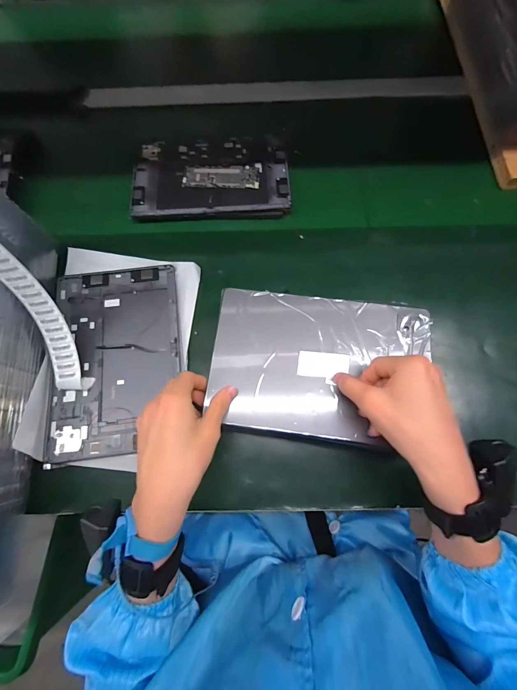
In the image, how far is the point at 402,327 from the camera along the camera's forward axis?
0.367 metres

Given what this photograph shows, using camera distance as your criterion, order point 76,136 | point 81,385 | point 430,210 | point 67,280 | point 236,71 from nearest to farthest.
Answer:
point 81,385 < point 67,280 < point 430,210 < point 76,136 < point 236,71

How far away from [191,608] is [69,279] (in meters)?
0.435

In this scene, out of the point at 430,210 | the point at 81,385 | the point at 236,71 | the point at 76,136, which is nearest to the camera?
the point at 81,385

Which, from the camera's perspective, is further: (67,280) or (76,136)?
(76,136)

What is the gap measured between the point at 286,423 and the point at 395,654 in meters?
0.194

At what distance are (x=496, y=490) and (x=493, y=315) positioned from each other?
24.1 centimetres

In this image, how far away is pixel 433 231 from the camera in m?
0.464

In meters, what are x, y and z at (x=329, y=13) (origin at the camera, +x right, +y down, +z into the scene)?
(0.167, -0.775, 0.724)

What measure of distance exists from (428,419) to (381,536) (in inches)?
11.31

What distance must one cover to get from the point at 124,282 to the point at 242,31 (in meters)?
1.132

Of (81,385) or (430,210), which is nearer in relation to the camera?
(81,385)

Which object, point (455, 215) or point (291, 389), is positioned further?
point (455, 215)

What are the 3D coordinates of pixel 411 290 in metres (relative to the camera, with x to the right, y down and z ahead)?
(0.226, -0.080, 0.455)

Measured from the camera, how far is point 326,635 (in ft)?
0.804

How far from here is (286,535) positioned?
18.00 inches

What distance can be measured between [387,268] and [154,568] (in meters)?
0.469

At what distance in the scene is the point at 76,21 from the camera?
840 mm

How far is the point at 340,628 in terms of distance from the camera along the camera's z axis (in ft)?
0.818

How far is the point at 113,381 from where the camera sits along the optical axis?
0.400 meters

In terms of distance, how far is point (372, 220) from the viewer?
485mm

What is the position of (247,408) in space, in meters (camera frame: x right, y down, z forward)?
(-0.013, 0.071, 0.343)

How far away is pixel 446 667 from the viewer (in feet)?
0.853
